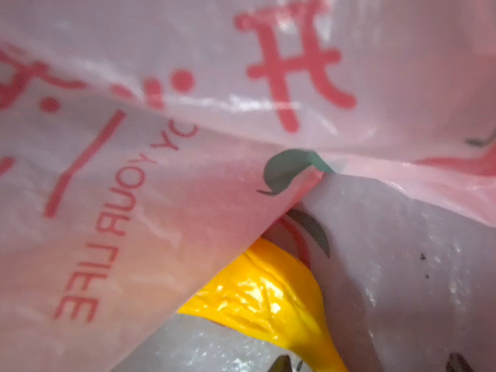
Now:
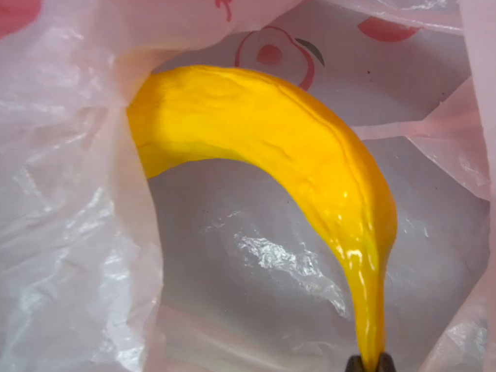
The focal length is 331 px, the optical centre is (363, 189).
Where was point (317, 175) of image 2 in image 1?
moved
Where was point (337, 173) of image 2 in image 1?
moved
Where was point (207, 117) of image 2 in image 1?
moved
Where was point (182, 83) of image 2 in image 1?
moved
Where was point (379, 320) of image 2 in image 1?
moved
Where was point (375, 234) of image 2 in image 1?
moved
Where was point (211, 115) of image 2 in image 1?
moved
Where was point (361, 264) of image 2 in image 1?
moved
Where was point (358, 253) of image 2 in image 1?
moved
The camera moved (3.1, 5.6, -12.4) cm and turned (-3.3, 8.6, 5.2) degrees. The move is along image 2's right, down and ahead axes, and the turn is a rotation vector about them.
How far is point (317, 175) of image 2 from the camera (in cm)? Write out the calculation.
In image 1: it moved, so can't triangulate
Estimated depth ~ 9.1 cm
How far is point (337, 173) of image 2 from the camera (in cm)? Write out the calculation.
In image 1: it moved, so can't triangulate
Estimated depth ~ 8.9 cm
